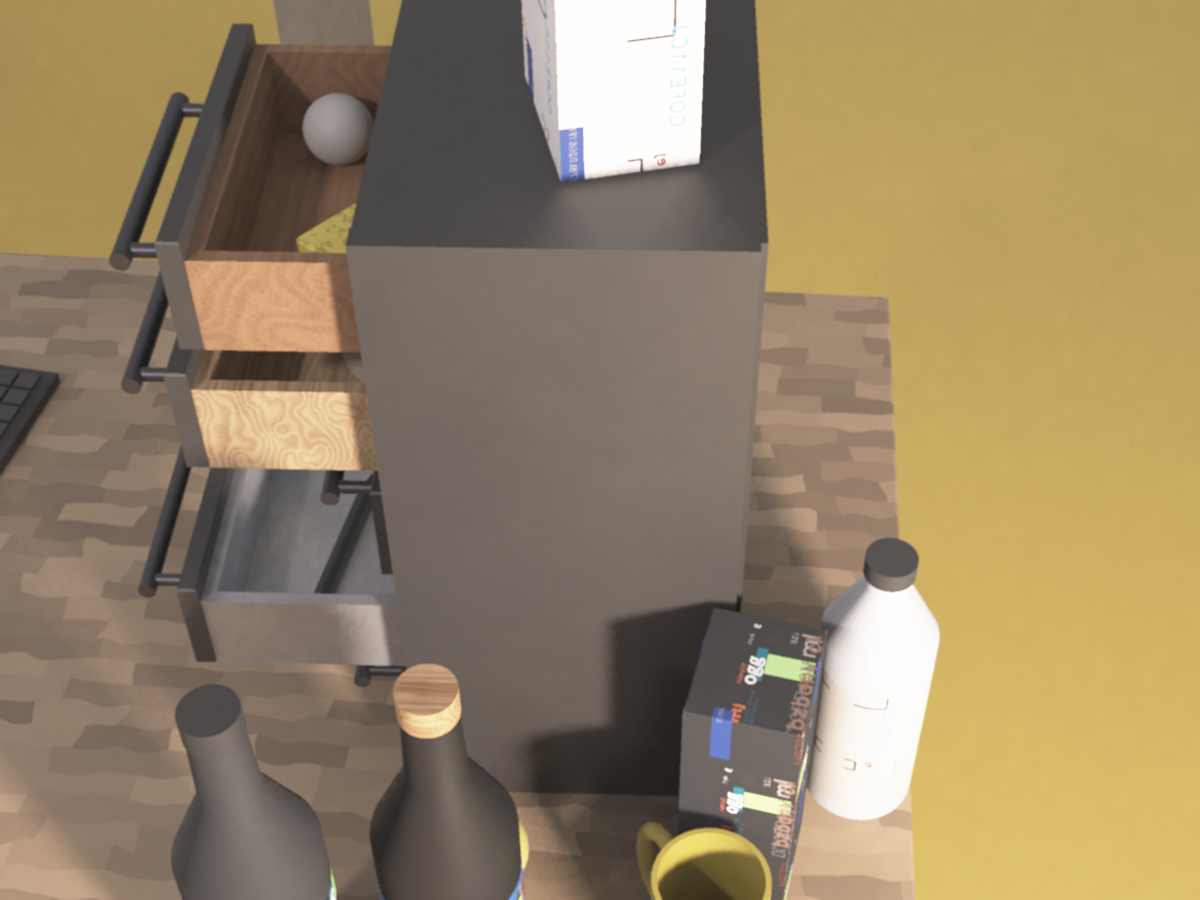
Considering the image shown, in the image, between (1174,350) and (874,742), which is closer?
(874,742)

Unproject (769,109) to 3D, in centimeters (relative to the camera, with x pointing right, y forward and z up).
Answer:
(29.4, 296.2, 59.0)

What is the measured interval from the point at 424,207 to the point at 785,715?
32.6 cm

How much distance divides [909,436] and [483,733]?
4.714 feet

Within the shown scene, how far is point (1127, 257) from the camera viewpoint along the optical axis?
2.665m

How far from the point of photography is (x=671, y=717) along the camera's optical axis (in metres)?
1.040

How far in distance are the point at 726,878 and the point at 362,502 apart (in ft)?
1.137

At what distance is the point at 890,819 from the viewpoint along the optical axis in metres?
1.086

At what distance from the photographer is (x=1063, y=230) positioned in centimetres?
271.5

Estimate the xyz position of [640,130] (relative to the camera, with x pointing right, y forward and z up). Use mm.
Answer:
(19, 812, 152)

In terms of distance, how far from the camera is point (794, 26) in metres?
3.151

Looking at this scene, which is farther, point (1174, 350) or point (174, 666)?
point (1174, 350)

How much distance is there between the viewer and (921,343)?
2.528 m

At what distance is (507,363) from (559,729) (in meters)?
0.304

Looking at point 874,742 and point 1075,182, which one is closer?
point 874,742

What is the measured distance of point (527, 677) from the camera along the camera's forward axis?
101.7cm

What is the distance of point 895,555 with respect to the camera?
96.2 cm
